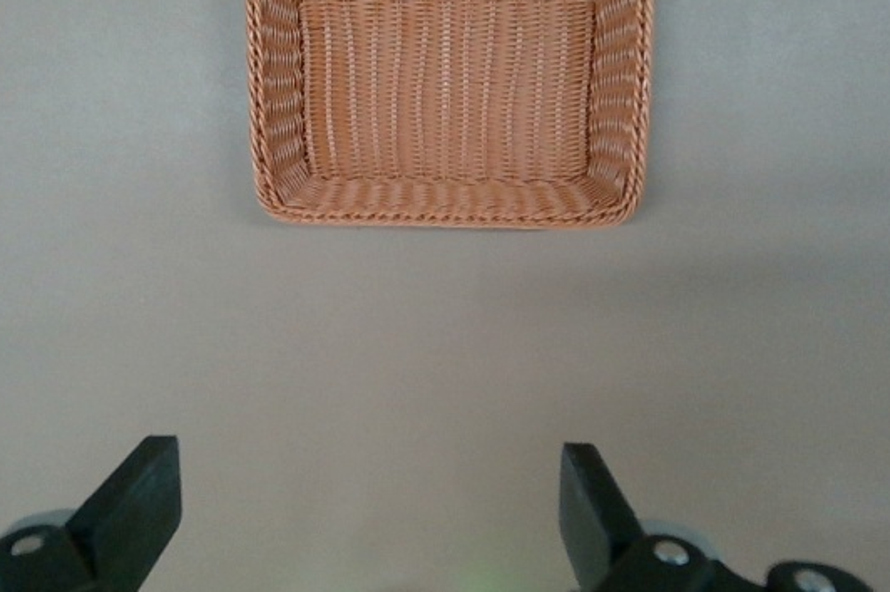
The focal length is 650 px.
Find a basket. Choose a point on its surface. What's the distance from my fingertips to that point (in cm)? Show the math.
Where the fingertips would meet: pixel (371, 478), depth ~ 16.4 cm
Basket: pixel (445, 79), depth ~ 61.3 cm
Forward = object depth - fingertip depth = 61.3 - 16.4 = 44.9 cm
Right of the fingertips ~ 4.2 cm
Down from the fingertips ~ -20.7 cm
Distance = sqrt(forward**2 + right**2 + down**2) = sqrt(44.9**2 + 4.2**2 + (-20.7)**2) = 49.6 cm
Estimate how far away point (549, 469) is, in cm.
67.8
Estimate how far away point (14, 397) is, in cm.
68.9
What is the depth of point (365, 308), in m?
0.658
